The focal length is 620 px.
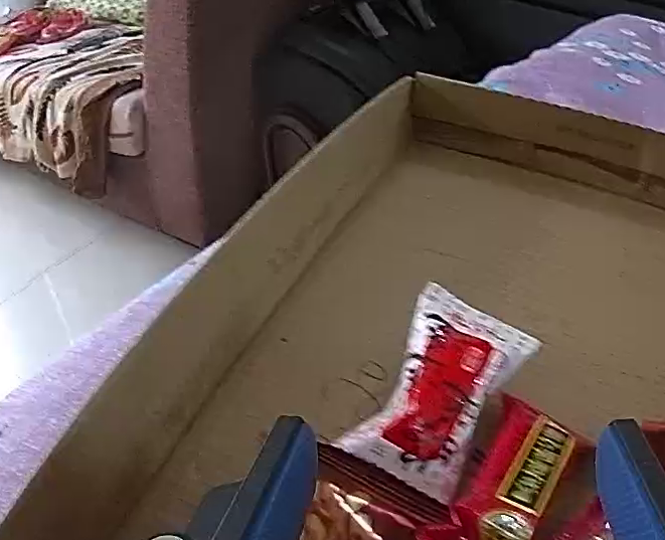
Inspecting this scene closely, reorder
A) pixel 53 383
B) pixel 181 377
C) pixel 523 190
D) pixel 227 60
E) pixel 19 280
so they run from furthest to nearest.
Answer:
pixel 19 280 > pixel 227 60 > pixel 523 190 > pixel 53 383 > pixel 181 377

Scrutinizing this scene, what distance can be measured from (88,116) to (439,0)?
3.209 ft

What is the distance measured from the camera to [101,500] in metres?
0.149

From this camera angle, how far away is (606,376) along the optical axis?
198 mm

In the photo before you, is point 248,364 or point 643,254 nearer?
point 248,364

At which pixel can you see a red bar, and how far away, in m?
(516, 481), 0.143 m

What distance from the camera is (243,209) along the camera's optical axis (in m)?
1.540

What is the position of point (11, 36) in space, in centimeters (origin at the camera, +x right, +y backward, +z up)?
(-122.9, -195.9, 83.5)

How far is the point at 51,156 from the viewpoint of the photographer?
1640 millimetres

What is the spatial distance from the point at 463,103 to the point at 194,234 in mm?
1273

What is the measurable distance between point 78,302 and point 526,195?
1374mm

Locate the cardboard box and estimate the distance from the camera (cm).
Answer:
(305, 219), 24.3 cm

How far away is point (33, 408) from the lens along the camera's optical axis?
195 millimetres

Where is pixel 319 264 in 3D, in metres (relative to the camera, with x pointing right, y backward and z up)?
(-0.005, -0.248, 0.002)

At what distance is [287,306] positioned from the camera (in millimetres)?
229

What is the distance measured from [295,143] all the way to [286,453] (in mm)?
1335

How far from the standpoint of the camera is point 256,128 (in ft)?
4.724

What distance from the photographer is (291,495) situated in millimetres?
103

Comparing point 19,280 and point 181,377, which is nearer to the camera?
point 181,377
